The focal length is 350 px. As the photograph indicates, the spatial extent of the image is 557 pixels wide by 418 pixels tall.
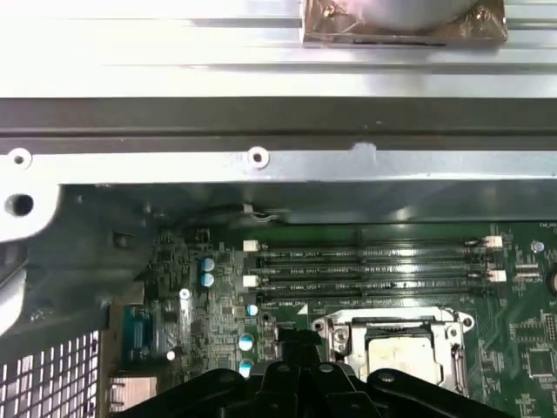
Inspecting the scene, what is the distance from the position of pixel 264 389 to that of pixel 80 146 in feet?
0.270

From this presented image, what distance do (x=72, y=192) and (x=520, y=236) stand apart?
0.259 m

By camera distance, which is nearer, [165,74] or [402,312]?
[402,312]

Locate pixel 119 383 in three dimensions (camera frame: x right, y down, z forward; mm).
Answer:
(-83, 90, 180)

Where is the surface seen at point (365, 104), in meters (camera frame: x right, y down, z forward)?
(0.019, -0.024, 0.076)

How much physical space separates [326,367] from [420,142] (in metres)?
0.082

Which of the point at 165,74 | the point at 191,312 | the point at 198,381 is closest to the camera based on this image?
the point at 198,381

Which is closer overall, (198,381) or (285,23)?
(198,381)

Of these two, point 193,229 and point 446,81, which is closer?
point 193,229

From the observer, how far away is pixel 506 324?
0.220 m

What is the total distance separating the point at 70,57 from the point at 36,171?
9.00 inches

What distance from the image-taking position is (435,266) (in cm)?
22.2

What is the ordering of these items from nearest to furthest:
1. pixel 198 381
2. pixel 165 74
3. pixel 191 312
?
pixel 198 381 < pixel 191 312 < pixel 165 74

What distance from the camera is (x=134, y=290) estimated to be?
192 mm

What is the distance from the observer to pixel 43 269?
0.094 metres

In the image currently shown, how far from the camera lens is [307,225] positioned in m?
0.220

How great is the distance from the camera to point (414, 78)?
0.876 ft

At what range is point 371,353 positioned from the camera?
0.208 meters

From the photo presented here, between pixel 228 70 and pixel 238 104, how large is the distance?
0.200 metres

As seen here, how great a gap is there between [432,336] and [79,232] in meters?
0.201

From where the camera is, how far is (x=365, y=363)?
0.208m

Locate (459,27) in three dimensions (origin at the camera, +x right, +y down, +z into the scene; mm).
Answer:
(141, -145, 264)

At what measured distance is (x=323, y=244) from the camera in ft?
0.732
